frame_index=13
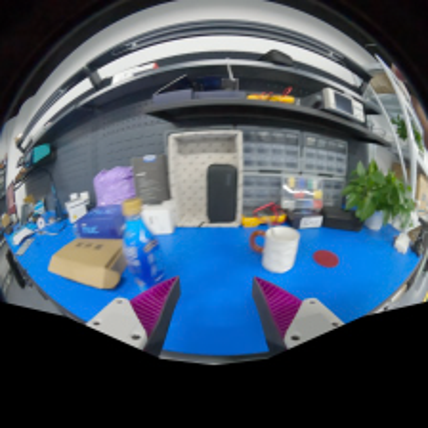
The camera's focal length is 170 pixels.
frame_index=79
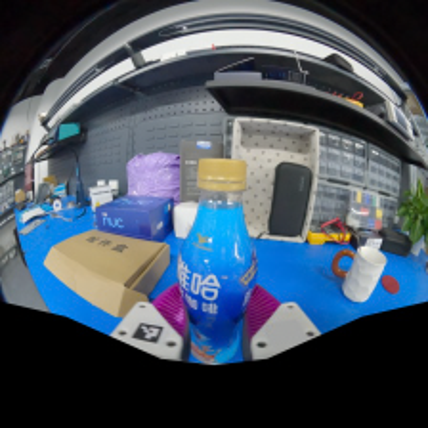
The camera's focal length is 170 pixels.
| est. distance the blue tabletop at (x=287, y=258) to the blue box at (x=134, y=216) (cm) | 39 |
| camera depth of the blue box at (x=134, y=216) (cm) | 38 |
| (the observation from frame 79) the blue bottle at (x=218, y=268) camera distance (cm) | 8 |
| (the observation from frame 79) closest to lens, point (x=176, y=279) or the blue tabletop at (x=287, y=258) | point (x=176, y=279) |
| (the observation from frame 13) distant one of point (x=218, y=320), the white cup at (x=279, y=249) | white cup at (x=279, y=249) |
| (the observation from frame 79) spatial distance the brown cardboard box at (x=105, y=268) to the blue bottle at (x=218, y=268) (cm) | 22 |
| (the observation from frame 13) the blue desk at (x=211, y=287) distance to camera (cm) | 34 |
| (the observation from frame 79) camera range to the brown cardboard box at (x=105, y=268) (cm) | 21 |
